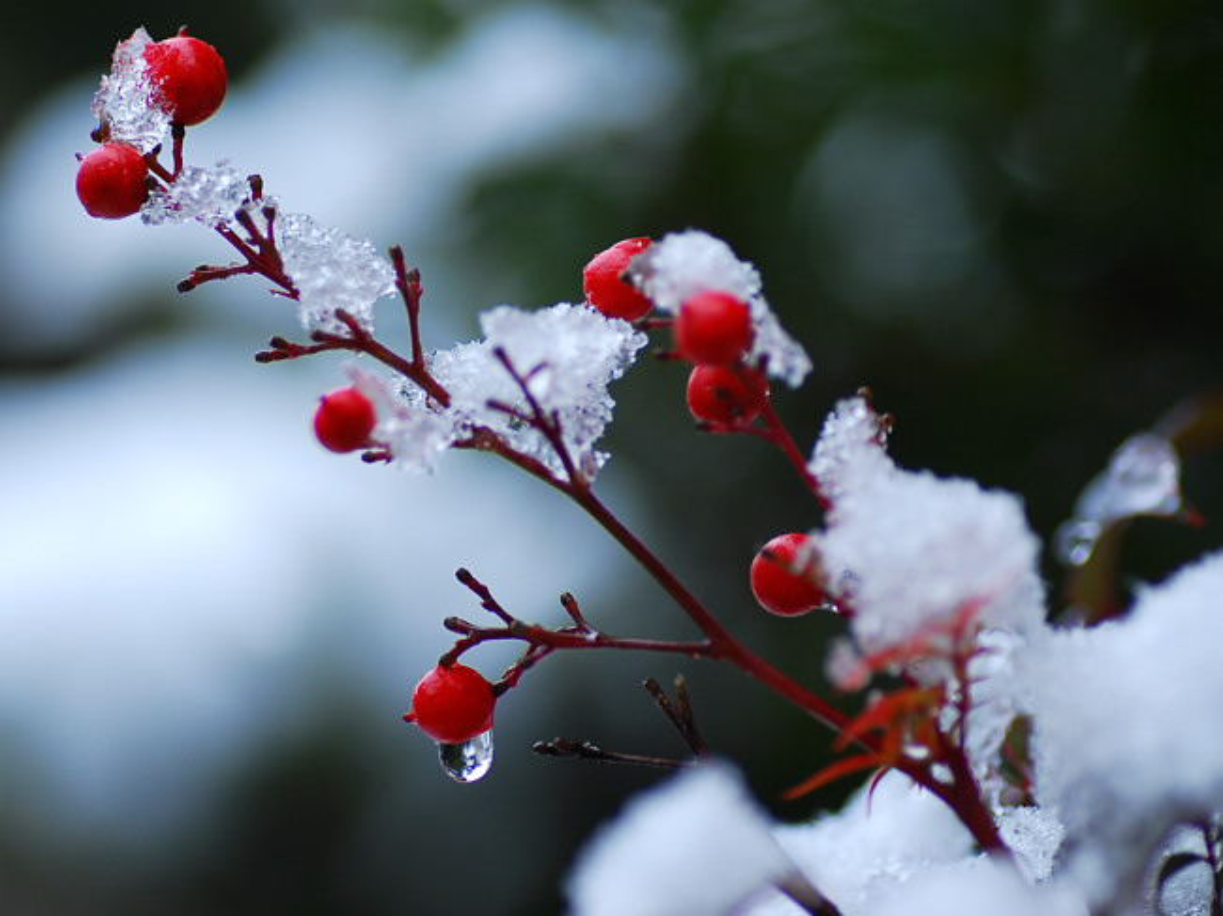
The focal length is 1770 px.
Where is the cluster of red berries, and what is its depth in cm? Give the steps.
Position in the image: (185, 106)
Edge pixels: (91, 215), (207, 44)
Size in pixels = √((207 - 91)² + (215 - 44)²) = 207 px
Physical size ≈ 1.9 cm
Depth = focal length × physical size / size in pixels = 1770 × 1.9 / 207 = 16.2 cm
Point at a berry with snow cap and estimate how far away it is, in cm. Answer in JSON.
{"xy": [187, 78], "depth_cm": 16.1}
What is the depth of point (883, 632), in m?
0.129
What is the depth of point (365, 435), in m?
0.145
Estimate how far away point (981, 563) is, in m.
0.129
